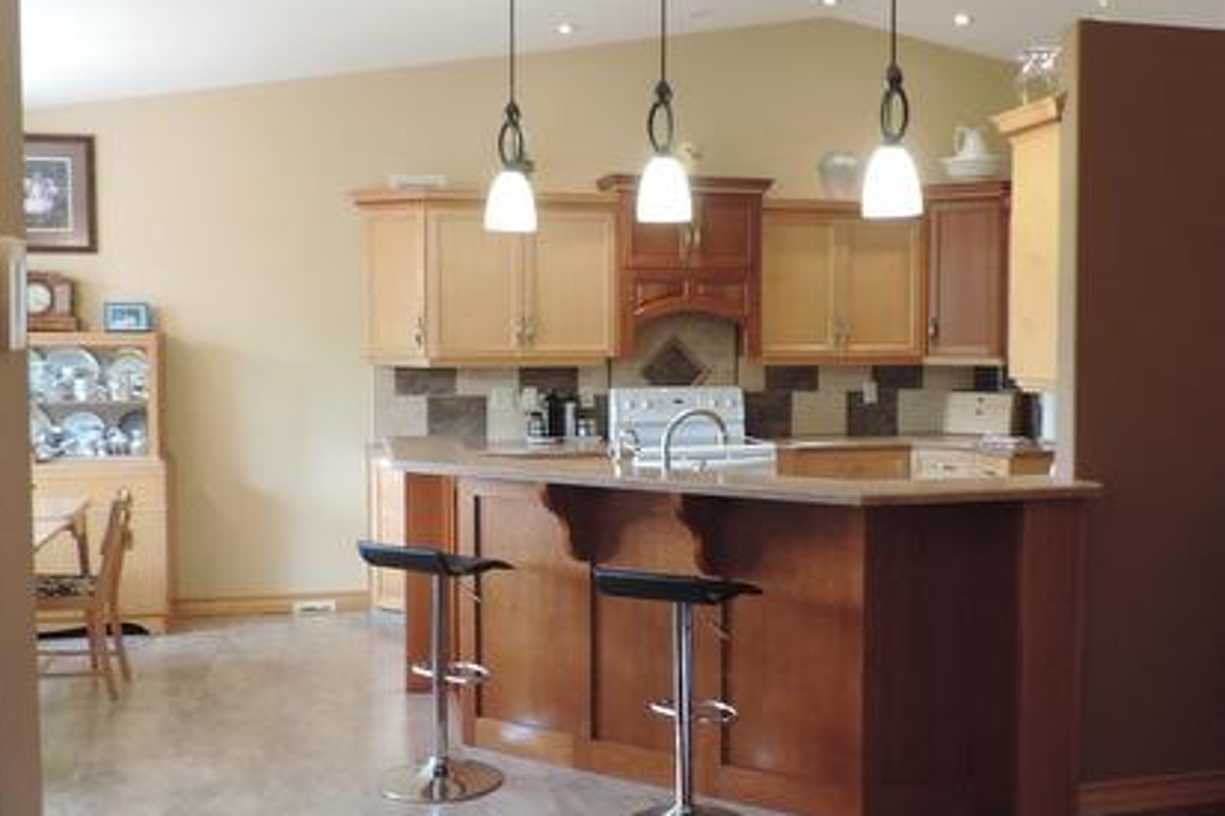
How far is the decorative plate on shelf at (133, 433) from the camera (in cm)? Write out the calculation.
Edge pixels: (132, 410), (132, 456)
Real size ≈ 24.1 cm
Apparent size = 456 - 410 = 46 px
Focal length ≈ 1240 px
Depth = focal length × real size / apparent size = 1240 × 24.1 / 46 = 649.7 cm
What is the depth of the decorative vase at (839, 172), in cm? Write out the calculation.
Edge pixels: (839, 151), (839, 198)
Real size ≈ 26.0 cm
Apparent size = 198 - 151 = 47 px
Depth = focal length × real size / apparent size = 1240 × 26.0 / 47 = 686.0 cm
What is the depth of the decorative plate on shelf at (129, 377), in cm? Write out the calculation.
Edge pixels: (126, 348), (126, 401)
Real size ≈ 27.6 cm
Apparent size = 401 - 348 = 53 px
Depth = focal length × real size / apparent size = 1240 × 27.6 / 53 = 645.7 cm
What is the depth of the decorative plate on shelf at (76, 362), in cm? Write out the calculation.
Edge pixels: (47, 361), (99, 363)
Real size ≈ 27.1 cm
Apparent size = √((99 - 47)² + (363 - 361)²) = 52 px
Depth = focal length × real size / apparent size = 1240 × 27.1 / 52 = 646.2 cm
